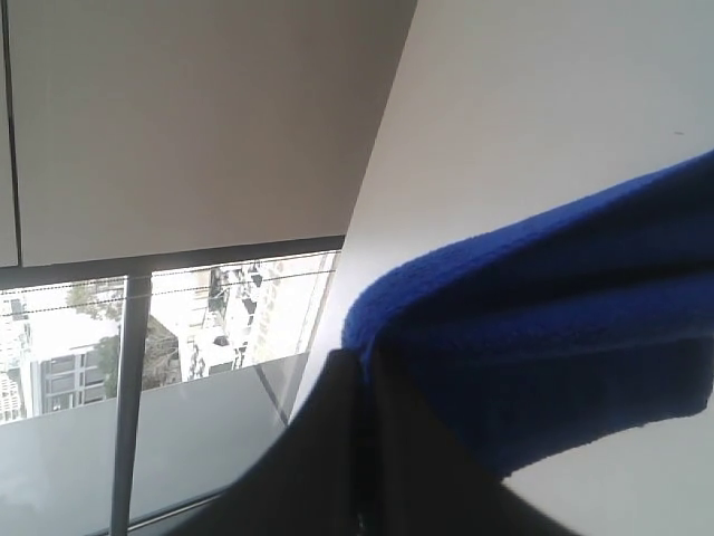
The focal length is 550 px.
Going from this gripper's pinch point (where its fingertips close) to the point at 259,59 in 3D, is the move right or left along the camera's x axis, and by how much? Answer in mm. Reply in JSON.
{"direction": "left", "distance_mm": 161}

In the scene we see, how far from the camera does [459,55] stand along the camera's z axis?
599 mm

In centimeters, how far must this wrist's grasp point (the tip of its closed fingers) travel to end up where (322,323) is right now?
76.8

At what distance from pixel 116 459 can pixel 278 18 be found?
1.350 m

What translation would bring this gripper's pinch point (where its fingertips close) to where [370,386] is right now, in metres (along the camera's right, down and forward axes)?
(0.001, -0.006, -0.021)

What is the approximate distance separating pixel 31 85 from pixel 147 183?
0.246 m

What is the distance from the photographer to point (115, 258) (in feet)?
3.472

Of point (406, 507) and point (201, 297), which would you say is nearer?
point (406, 507)

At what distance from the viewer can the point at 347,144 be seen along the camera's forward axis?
114.9 cm

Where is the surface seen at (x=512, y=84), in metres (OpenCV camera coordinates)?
(0.153, -0.155, 0.537)

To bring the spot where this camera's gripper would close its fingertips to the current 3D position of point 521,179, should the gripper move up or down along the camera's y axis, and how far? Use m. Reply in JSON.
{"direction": "up", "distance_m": 0.094}

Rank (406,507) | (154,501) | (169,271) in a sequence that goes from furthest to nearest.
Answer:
1. (154,501)
2. (169,271)
3. (406,507)

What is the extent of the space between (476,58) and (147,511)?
211.0cm

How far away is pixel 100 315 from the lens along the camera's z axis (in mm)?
1309

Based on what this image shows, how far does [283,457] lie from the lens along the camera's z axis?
7.7 cm

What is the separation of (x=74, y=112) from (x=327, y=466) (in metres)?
0.890

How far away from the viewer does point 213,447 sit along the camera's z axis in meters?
2.028

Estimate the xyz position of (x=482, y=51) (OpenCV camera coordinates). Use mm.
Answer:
(131, -198, 571)

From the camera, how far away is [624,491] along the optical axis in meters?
0.448

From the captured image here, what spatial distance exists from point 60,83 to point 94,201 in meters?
0.222

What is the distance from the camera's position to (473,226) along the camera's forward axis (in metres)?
0.586

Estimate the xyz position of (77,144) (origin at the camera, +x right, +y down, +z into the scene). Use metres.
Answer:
(-0.432, -0.154, 0.863)

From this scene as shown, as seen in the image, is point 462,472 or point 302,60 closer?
point 462,472

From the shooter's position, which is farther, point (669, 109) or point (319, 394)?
point (669, 109)

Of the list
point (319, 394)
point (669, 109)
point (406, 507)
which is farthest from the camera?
point (669, 109)

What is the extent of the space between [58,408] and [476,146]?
4.507 feet

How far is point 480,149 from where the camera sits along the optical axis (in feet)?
1.888
